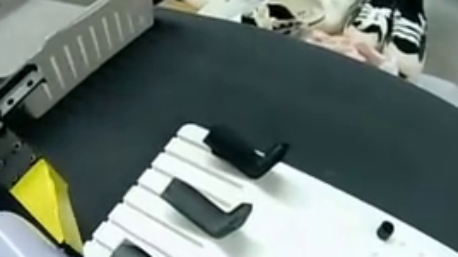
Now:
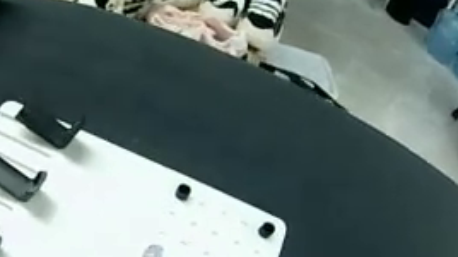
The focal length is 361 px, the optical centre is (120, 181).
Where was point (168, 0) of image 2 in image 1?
[314, 25]
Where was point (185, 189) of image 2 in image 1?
[388, 227]
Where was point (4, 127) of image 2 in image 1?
[186, 153]
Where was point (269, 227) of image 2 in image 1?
out of view
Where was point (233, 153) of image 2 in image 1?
[424, 187]
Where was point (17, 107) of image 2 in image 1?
[201, 131]
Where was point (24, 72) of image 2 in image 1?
[195, 94]
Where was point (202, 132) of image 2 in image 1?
[394, 164]
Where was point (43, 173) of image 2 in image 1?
[246, 206]
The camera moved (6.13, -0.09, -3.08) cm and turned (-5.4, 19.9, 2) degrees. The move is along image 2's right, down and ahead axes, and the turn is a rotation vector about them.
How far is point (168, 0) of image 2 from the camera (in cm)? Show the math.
Match in image 1: (314, 25)
Lens distortion: too large to triangulate
Depth ≈ 77.5 cm
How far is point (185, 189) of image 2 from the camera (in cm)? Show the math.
Match in image 1: (388, 227)
Lens distortion: too large to triangulate
Depth ≈ 30.3 cm
